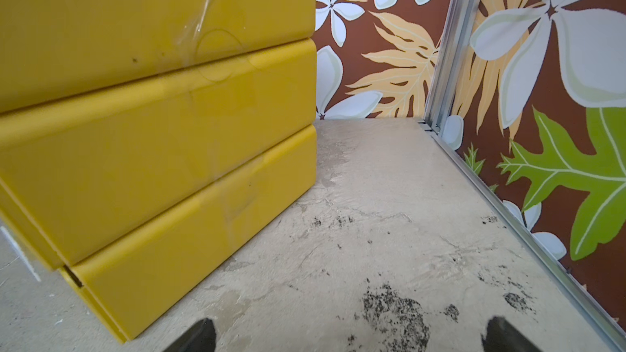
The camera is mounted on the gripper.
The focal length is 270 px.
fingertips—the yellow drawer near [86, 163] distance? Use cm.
13.2 cm.
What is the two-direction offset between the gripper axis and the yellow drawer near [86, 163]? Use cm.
Left: 11.7 cm, then up: 3.9 cm.
